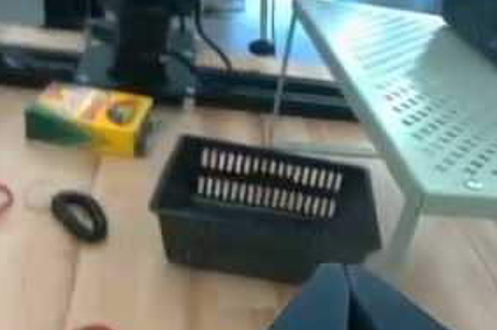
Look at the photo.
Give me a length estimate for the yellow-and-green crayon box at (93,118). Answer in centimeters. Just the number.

10.4

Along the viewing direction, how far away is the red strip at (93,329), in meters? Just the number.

0.341

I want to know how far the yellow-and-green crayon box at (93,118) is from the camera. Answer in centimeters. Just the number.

50.8

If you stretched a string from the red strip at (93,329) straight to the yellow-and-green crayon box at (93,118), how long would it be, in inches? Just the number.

9.1

